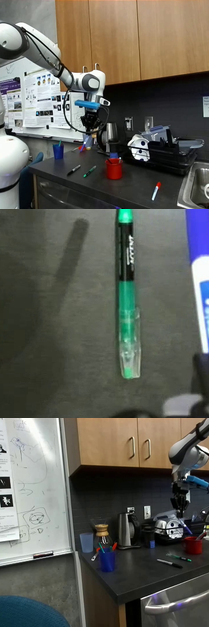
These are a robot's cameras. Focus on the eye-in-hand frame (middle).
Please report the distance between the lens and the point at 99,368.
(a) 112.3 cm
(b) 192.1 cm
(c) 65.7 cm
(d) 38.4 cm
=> (d)
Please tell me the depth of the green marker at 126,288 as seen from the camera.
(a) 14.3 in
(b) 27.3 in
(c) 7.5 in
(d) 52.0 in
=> (a)
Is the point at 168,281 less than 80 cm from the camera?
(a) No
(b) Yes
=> (b)
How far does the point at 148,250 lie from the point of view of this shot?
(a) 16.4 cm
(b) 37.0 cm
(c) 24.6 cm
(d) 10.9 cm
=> (b)
